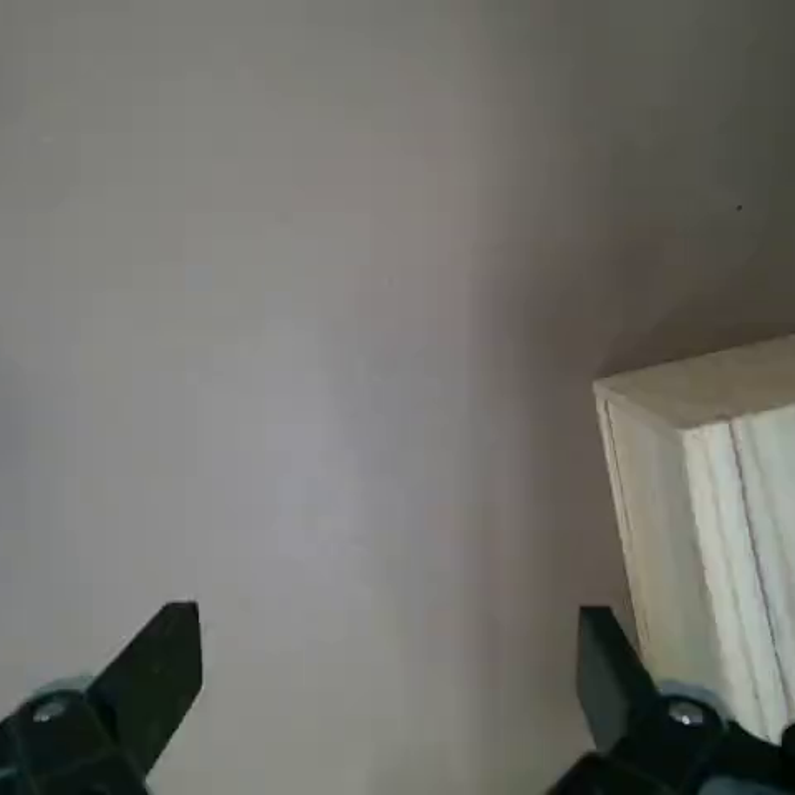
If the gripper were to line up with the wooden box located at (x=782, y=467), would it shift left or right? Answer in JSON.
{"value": "right"}
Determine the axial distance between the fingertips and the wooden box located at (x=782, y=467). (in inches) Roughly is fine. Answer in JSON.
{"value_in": 8}
